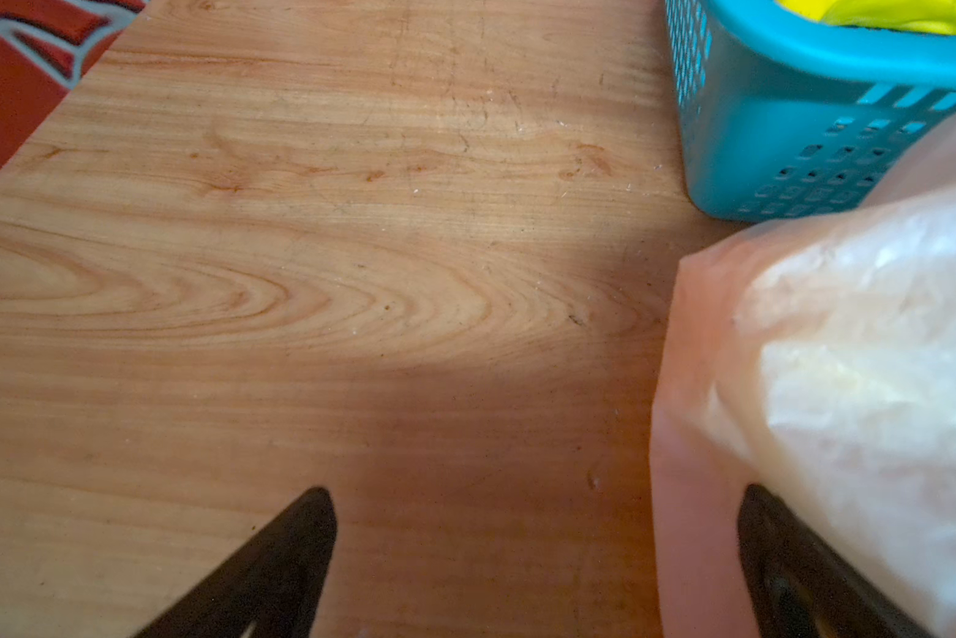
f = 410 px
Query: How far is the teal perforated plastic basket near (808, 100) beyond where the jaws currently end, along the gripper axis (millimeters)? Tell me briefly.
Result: Around 69 millimetres to go.
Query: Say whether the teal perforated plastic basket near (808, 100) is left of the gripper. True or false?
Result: False.
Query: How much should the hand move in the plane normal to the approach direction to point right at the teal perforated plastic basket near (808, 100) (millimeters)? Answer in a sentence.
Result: It's 84 millimetres right and 75 millimetres up in the gripper's frame.
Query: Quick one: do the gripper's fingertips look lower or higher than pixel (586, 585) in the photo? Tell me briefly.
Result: The gripper's fingertips are higher in the photo.
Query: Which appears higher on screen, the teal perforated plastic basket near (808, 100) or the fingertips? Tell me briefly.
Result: In the image, the teal perforated plastic basket near (808, 100) appears higher than the fingertips.
